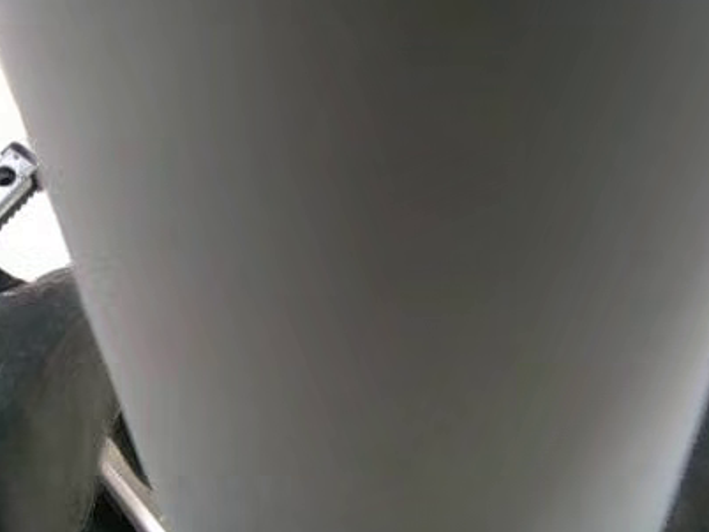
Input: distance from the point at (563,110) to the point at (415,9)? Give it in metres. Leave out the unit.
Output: 0.011
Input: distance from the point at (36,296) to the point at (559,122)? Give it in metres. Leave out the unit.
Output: 0.055
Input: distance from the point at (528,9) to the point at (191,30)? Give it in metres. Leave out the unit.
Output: 0.019
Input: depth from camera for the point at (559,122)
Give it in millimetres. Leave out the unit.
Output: 43
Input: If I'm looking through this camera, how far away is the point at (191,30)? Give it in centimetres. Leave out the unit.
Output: 4.0
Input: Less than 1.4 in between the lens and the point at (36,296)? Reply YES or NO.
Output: NO.
